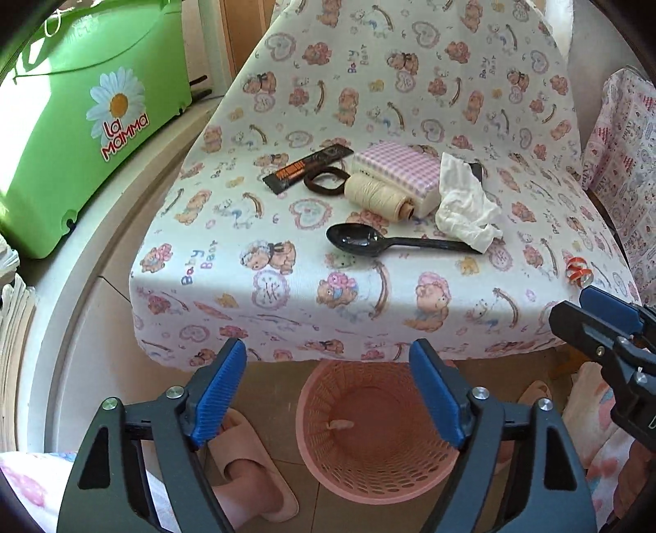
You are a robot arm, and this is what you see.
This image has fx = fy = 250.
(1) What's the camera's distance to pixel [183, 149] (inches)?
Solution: 11.6 inches.
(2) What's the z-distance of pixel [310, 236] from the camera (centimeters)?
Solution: 17.3 centimeters.
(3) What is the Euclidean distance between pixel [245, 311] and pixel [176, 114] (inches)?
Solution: 15.6 inches.
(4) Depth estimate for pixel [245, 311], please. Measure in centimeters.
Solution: 16.2 centimeters.
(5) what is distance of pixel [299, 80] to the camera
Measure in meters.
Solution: 0.220 meters.
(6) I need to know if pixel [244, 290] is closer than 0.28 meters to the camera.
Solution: Yes.
